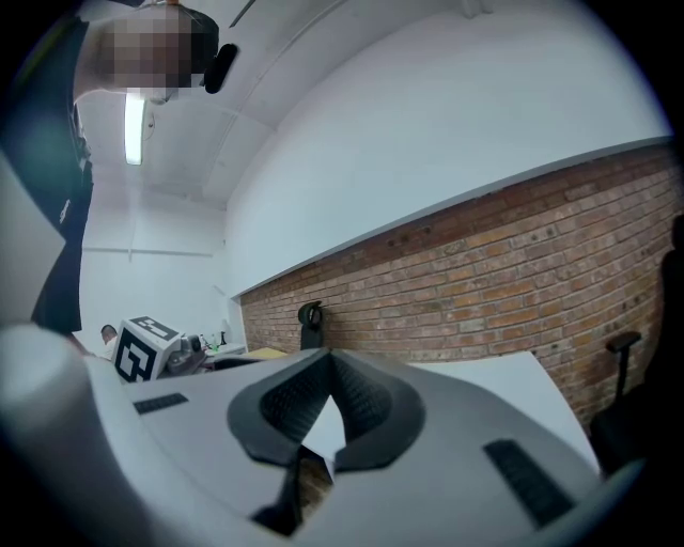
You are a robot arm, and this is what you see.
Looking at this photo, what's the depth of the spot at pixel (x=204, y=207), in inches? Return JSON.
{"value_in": 79.7}
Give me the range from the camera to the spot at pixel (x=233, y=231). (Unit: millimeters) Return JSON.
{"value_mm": 1941}
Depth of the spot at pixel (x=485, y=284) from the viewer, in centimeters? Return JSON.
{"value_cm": 53.9}
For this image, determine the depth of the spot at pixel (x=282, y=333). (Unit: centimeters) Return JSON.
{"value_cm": 139.0}
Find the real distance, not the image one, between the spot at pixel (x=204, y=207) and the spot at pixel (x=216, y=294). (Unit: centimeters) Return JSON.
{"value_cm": 140.9}
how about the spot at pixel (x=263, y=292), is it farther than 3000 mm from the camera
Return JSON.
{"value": false}
